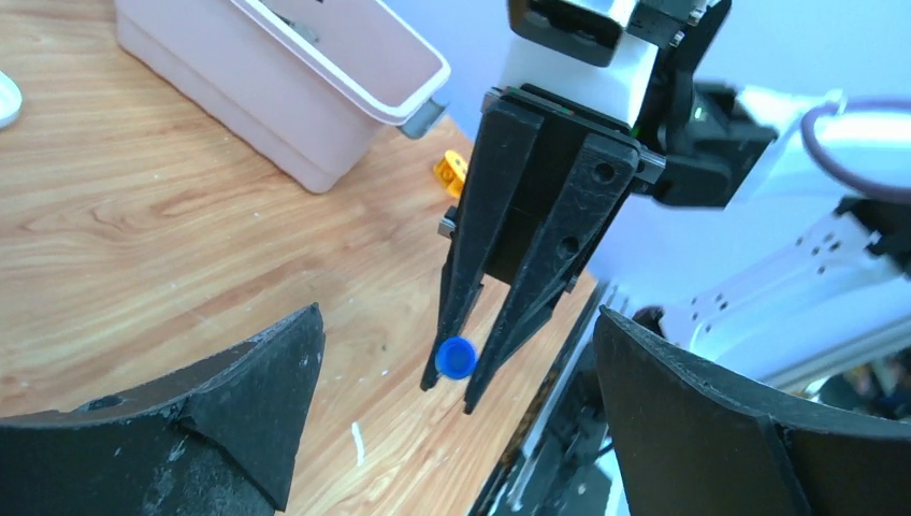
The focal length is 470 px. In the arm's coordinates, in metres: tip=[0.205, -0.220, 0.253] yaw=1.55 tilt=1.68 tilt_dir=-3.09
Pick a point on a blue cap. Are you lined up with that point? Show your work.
Blue cap: at (457, 357)
Spot straight below the gripper: (446, 327)
Offset right in the image ≈ 0.005 m
Offset up in the image ≈ -0.009 m
Image right, in the arm's axes = (cos(yaw), sin(yaw)) = (cos(1.55), sin(1.55)) = (0.021, 1.000)
Image up, in the arm's axes = (-sin(yaw), cos(yaw)) = (-1.000, 0.021)
Move = offset right · image right + offset up · image up = 0.005 · (0.021, 1.000) + (-0.009) · (-1.000, 0.021) = (0.009, 0.005) m
Target = tip + move = (0.205, -0.220) + (0.009, 0.005) = (0.214, -0.215) m
Distance to move = √(0.009² + 0.005²) = 0.010 m
Lined up (within 0.02 m)? 0.010 < 0.02, so yes
